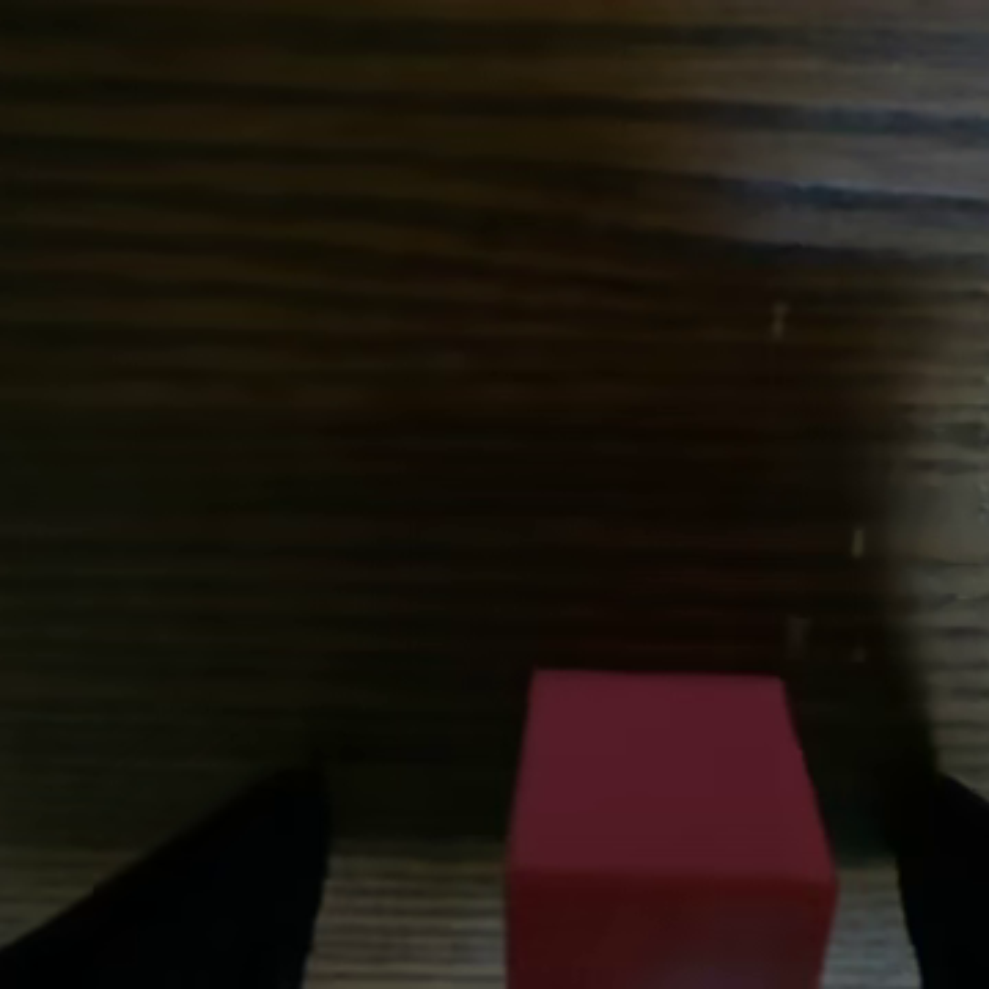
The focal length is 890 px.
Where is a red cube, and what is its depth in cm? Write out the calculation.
Pixel: (671, 866)
Edge pixels: (512, 831), (822, 831)
Apparent size = 822 − 512 = 310 px
Physical size ≈ 2.5 cm
Distance from the camera = focal length × physical size ÷ apparent size = 890 × 2.5 ÷ 310 = 7.2 cm
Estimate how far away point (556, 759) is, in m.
0.08
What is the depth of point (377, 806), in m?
0.10
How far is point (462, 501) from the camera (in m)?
0.09
